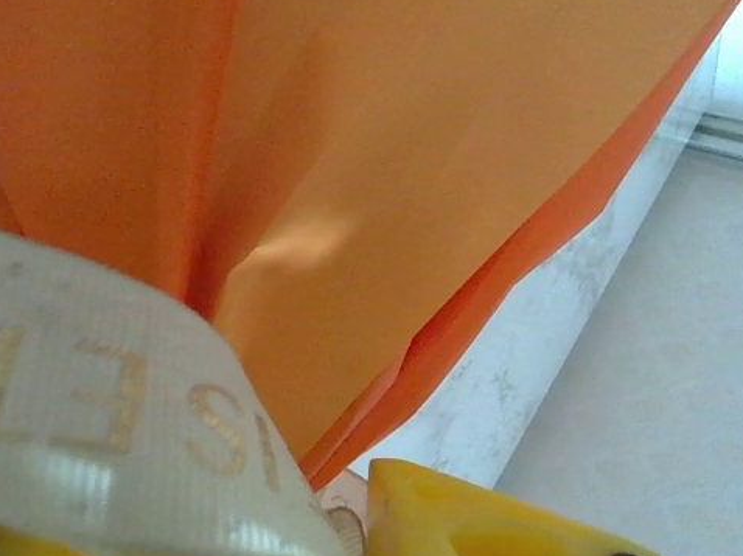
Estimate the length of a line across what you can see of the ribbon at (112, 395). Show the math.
True span ≈ 2.6 cm
Edges: (34, 535), (168, 297)
Span in the image = √((168 - 34)² + (535 - 297)²) = 273 px
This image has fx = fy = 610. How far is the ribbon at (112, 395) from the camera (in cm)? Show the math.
Depth = focal length · true span / span in the image = 610 · 2.6 / 273 = 5.8 cm
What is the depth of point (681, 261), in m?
0.602
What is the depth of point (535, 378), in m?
0.517
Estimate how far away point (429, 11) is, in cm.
7.6
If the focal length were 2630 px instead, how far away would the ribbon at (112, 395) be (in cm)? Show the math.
Depth = focal length · true span / span in the image = 2630 · 2.6 / 273 = 25.0 cm
